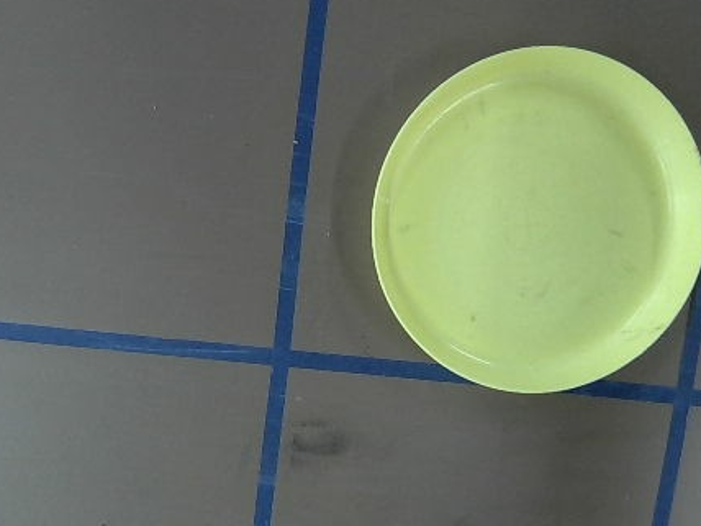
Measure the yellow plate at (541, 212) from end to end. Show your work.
True size ≈ 18.4 cm
Edges: (417, 342), (664, 95)
Size in the image = √((664 − 417)² + (342 − 95)²) = 349 px
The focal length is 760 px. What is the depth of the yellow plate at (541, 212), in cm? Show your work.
Depth = focal length × true size ÷ size in the image = 760 × 18.4 ÷ 349 = 40.1 cm
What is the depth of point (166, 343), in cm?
43.2
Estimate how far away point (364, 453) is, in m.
0.44
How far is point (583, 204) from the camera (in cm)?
42.4
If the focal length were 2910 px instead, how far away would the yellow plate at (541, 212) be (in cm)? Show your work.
Depth = focal length × true size ÷ size in the image = 2910 × 18.4 ÷ 349 = 153.4 cm
